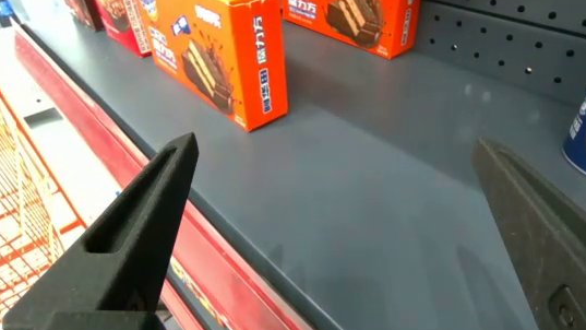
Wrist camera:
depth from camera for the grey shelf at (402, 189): 10.2 inches.
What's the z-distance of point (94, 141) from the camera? 13.7 inches.
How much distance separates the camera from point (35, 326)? 2.5 inches.
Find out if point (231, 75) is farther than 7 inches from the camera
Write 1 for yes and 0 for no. 1
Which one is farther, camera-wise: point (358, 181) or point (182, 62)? Point (182, 62).
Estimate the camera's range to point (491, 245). 8.8 inches.
